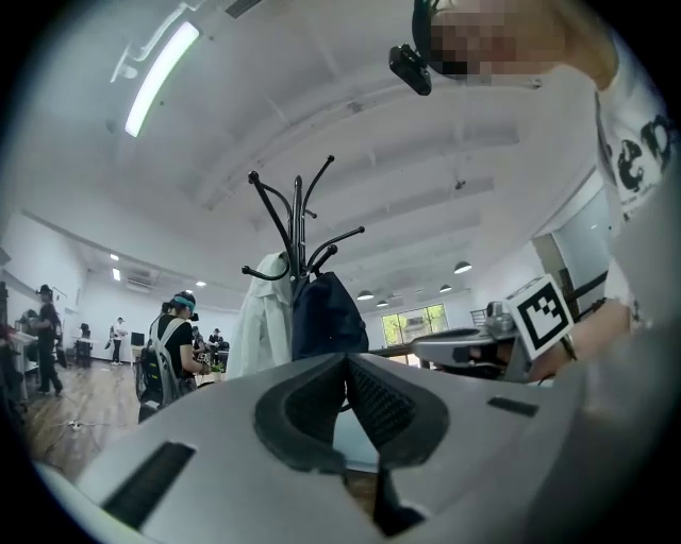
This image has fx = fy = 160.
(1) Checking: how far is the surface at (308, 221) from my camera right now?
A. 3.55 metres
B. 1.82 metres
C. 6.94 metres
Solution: A
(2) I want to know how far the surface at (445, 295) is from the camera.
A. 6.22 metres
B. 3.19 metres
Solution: A
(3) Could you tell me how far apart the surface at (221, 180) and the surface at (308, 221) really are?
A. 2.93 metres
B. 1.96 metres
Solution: B
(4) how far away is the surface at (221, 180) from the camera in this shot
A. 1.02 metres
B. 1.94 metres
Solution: B
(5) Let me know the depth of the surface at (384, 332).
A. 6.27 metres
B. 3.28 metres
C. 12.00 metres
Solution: A
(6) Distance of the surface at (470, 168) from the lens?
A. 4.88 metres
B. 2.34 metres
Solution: B
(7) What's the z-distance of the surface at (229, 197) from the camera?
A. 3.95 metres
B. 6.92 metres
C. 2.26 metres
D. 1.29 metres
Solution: C
